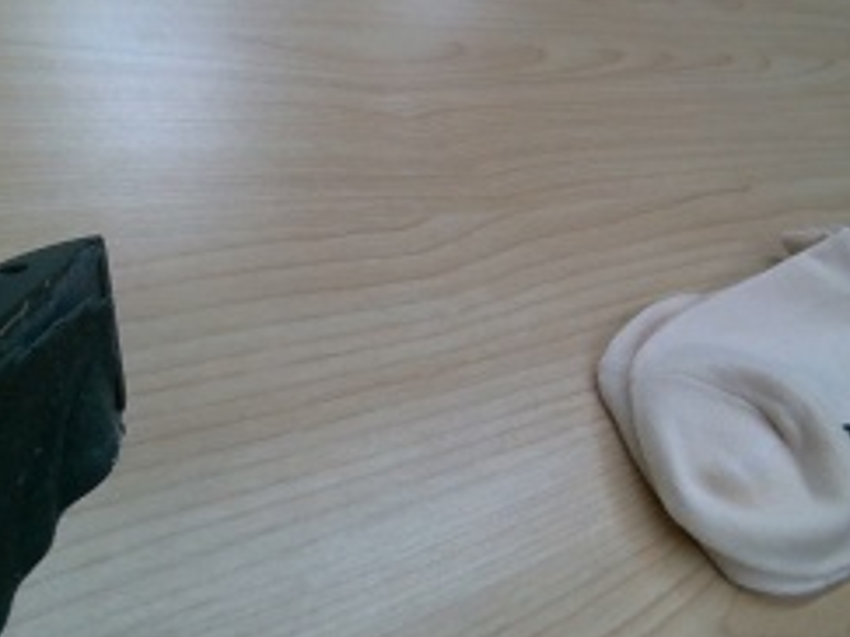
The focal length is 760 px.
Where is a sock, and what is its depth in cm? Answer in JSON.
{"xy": [750, 425], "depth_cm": 19.5}
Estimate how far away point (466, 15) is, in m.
0.337
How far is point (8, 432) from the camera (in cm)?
6.6
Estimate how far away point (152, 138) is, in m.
0.215
